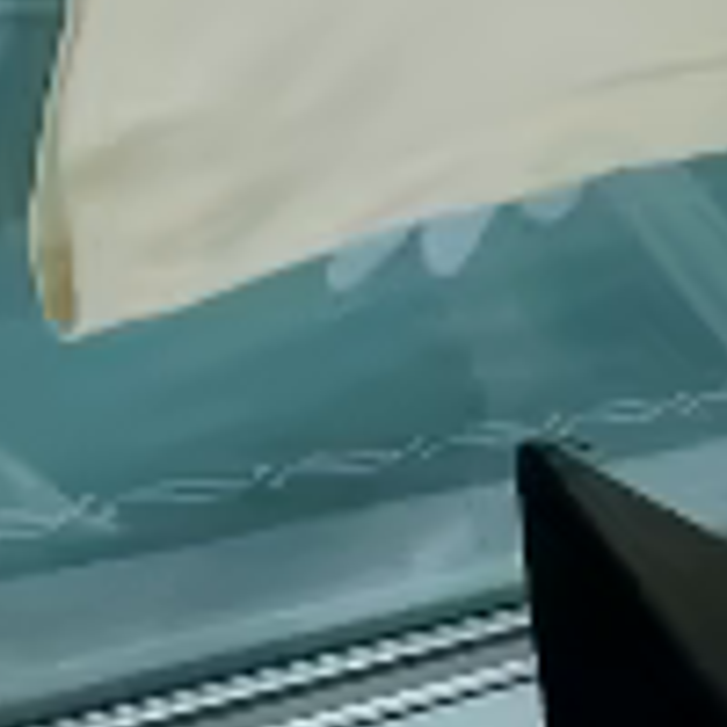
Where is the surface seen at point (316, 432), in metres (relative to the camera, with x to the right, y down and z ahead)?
(-0.009, 0.013, 0.338)

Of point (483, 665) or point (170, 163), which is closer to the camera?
point (170, 163)

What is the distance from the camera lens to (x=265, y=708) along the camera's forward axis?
41.4cm

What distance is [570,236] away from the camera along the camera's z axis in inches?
12.91

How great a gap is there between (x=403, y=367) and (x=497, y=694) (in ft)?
0.523

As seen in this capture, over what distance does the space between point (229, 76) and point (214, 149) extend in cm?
1.4

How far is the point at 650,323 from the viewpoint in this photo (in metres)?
0.367

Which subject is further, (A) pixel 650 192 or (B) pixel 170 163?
(A) pixel 650 192

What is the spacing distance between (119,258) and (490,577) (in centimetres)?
18.6

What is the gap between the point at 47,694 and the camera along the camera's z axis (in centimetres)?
36.7

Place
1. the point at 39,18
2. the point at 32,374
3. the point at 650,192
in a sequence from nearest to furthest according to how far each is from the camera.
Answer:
the point at 39,18, the point at 32,374, the point at 650,192

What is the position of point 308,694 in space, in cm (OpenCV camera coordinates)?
(-1.3, 7.8, 42.1)

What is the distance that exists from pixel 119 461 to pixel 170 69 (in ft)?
0.301

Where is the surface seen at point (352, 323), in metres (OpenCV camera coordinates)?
(-0.002, -0.007, 0.315)

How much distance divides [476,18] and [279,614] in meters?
0.166

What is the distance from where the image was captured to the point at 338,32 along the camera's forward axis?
25.6 cm

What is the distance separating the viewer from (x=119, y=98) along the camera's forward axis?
0.798 feet

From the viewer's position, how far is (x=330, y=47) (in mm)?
258

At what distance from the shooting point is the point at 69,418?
0.969 ft

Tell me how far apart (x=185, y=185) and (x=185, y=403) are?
0.056 metres

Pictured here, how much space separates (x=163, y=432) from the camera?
0.313 m

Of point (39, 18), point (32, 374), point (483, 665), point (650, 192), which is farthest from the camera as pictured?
point (483, 665)
